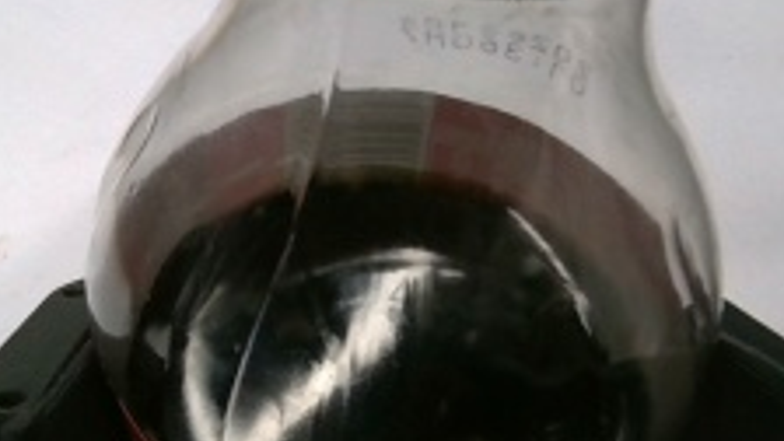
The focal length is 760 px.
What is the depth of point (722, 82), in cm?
31.9
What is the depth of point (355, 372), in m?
0.066
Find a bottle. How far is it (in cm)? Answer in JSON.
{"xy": [407, 271], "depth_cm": 6.6}
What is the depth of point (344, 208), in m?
0.066
